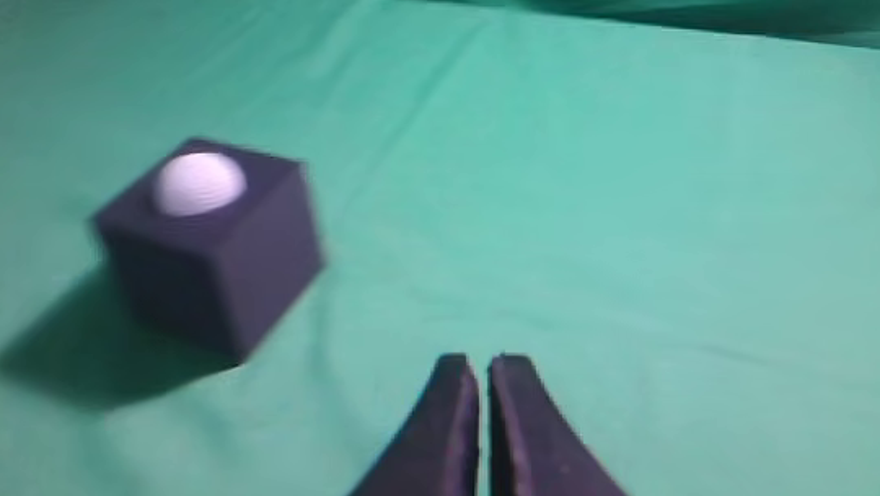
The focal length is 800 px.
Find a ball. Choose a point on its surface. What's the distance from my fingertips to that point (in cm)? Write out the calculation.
Where the fingertips would meet: pixel (475, 347), depth ≈ 12.1 cm
Ball: pixel (198, 181), depth ≈ 41.4 cm
Ahead = object depth − fingertip depth = 41.4 − 12.1 = 29.3 cm
Right of the fingertips ≈ -14.6 cm
Down from the fingertips ≈ -2.4 cm
Straight-line distance = √(ahead² + right² + down²) = √(29.3² + (-14.6)² + (-2.4)²) = 32.8 cm
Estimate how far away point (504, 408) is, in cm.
9.4
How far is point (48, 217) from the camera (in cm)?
56.0
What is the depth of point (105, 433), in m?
0.408
